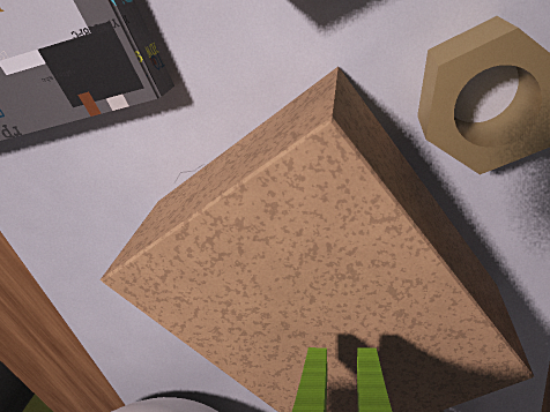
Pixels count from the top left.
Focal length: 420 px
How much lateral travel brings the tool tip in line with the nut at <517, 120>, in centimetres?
right by 5.5 cm
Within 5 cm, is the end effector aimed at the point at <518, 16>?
no
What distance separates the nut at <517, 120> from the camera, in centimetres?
13.5 cm
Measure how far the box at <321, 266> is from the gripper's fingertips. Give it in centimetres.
3.0 cm
